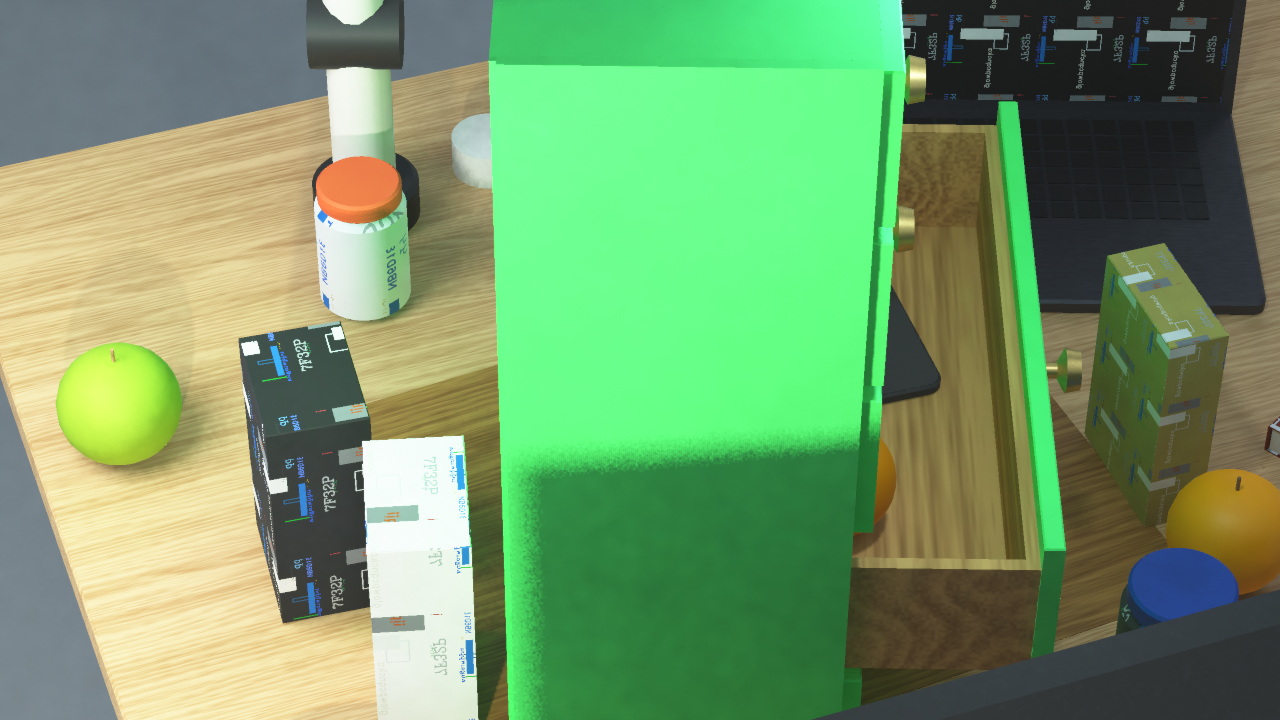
Question: Am I right that the jar at x=362, y=238 is wider than 0.13 metres? Return a boolean.
Answer: False

Question: Order the jar at x=362, y=238 and the box at x=420, y=578 by distance to the camera: which is closest?
Answer: Looks like the box.

Question: Please estimate the real-world length of the jar at x=362, y=238, taking its longest visible dimension.
Answer: Best guess, 0.11 metres.

